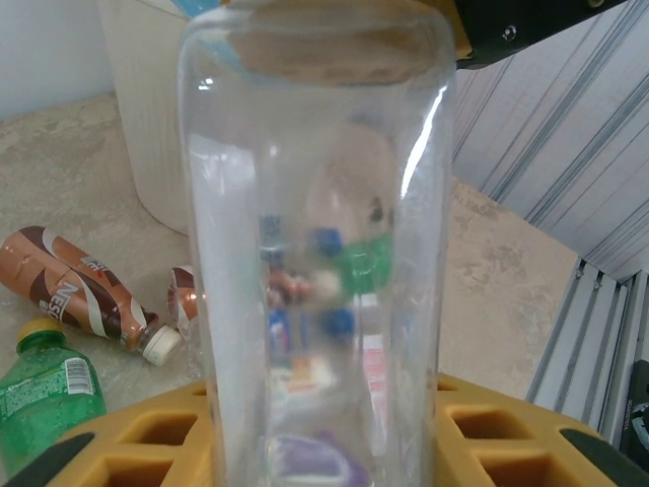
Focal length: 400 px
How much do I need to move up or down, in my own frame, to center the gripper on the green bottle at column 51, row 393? 5.3 in down
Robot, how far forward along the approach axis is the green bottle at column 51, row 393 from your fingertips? 4.7 in
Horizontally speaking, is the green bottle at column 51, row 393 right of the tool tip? no
